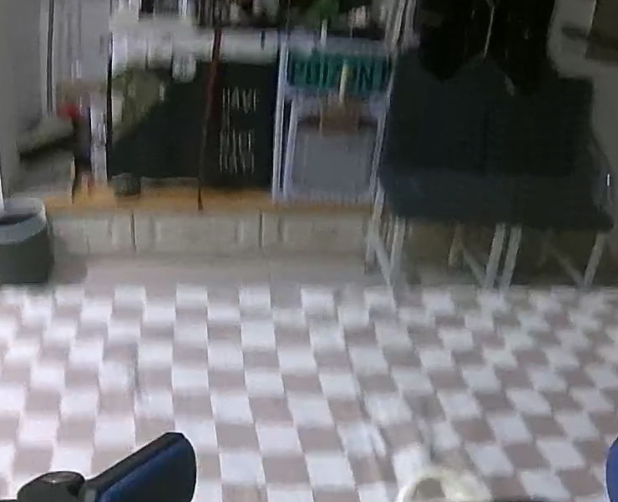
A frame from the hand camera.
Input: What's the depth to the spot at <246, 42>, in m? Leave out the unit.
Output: 2.017
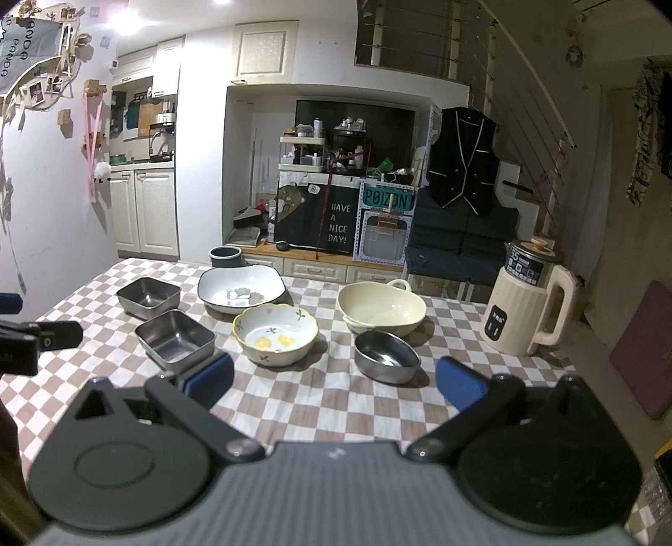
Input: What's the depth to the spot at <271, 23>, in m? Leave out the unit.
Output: 1.476
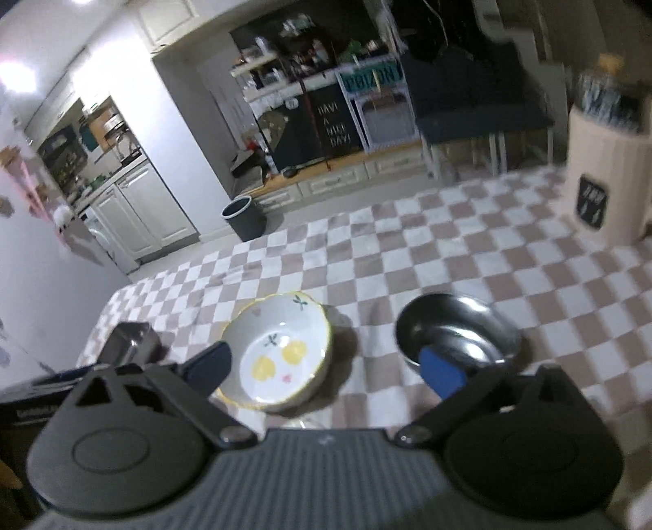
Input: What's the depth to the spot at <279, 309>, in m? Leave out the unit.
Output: 0.367
